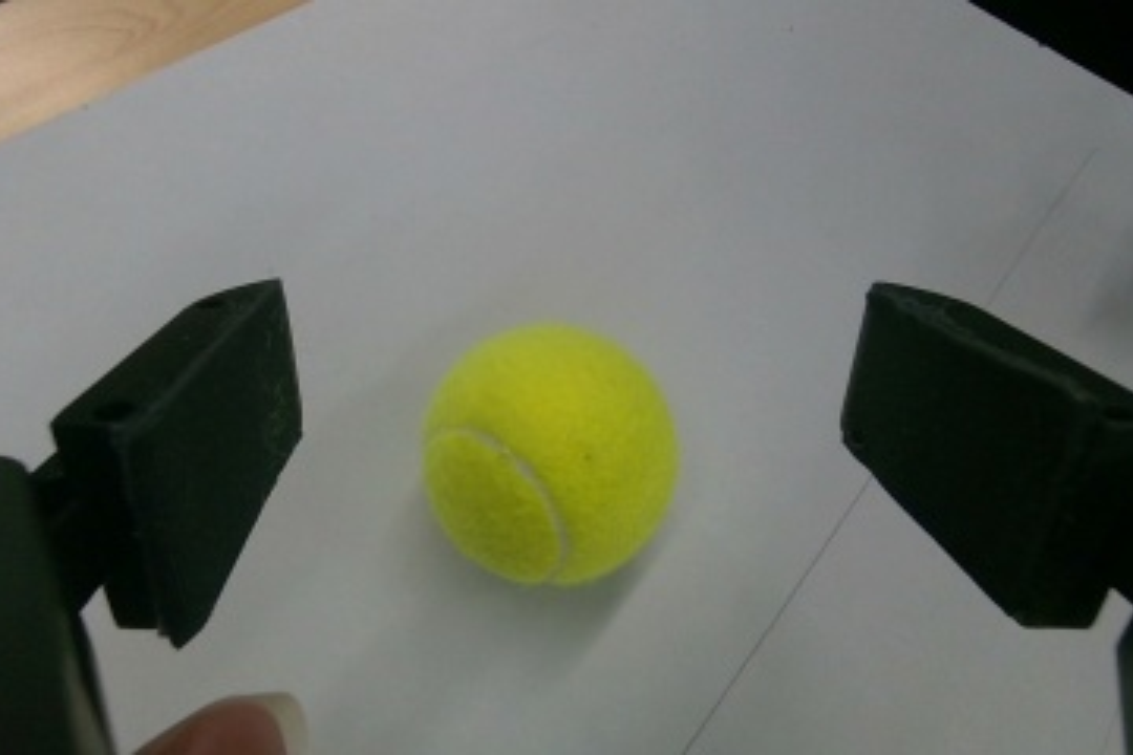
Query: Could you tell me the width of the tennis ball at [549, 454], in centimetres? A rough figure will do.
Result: About 6 centimetres, judging by the image.
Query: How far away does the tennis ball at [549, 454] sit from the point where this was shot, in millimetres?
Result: 149 millimetres.
